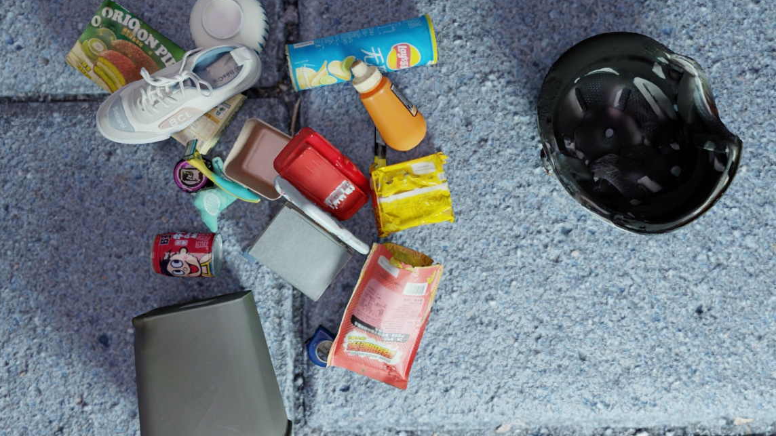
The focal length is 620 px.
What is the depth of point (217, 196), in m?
0.904
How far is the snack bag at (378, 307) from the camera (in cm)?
90.9
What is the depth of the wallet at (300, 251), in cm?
93.5
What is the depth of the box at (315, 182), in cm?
84.4
